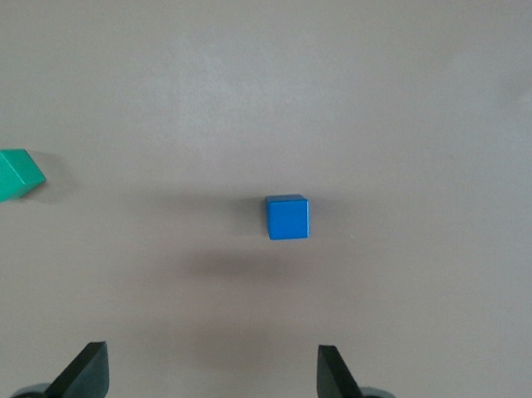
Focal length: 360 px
Could you tell me the side and height adjustment to line the gripper up with the blue cube near (288, 217)? A rough figure will do. In the wrist camera view, aligning the jaws with the blue cube near (288, 217) takes a move of 7 cm right and 3 cm up.
Could you tell me the side and height adjustment to line the gripper up with the green cube near (7, 174)? A rough figure will do. In the wrist camera view, aligning the jaws with the green cube near (7, 174) takes a move of 27 cm left and 9 cm up.
if the hand moves 10 cm straight ahead, does it still fall short of the blue cube near (288, 217)
Write 1 for yes and 0 for no. 1
What advance is still needed to bring the fingertips level with the green cube near (7, 174)? A rough figure will do. Projected onto the approach axis, the distance from the fingertips to the green cube near (7, 174) comes to 28 cm.
